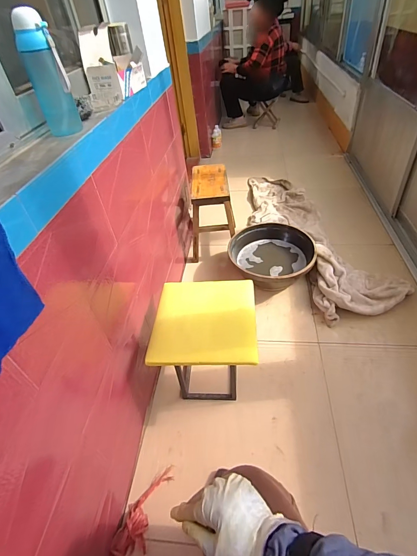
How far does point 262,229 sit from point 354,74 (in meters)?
1.609

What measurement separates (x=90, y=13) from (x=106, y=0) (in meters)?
0.093

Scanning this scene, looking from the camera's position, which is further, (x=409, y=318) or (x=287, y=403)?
(x=409, y=318)

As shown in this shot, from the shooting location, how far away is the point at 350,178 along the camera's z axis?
1.992 m

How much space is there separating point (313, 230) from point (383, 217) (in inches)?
17.24

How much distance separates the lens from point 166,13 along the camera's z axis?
177.2 centimetres

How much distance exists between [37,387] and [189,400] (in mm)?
631

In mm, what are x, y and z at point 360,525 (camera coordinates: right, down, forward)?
(375, 602, 803)

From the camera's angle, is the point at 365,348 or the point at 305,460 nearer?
the point at 305,460

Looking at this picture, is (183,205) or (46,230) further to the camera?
(183,205)

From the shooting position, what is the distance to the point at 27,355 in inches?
20.07

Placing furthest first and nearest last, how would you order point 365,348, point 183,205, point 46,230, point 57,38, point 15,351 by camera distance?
1. point 183,205
2. point 365,348
3. point 57,38
4. point 46,230
5. point 15,351

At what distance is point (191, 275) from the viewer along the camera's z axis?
4.939 ft

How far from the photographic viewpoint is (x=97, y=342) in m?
0.738

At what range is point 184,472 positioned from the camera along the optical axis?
91.7 cm

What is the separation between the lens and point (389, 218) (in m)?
1.632

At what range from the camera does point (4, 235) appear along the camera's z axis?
0.450 metres

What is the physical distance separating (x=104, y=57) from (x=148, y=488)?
1249mm

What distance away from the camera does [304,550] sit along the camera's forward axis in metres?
0.373

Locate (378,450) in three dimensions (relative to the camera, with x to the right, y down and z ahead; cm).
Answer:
(48.7, 48.7, 91.3)

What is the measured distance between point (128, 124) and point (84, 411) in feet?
2.496

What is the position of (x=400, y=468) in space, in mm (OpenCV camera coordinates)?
(526, 515, 878)

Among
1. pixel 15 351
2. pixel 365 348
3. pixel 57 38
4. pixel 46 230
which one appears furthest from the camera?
pixel 365 348
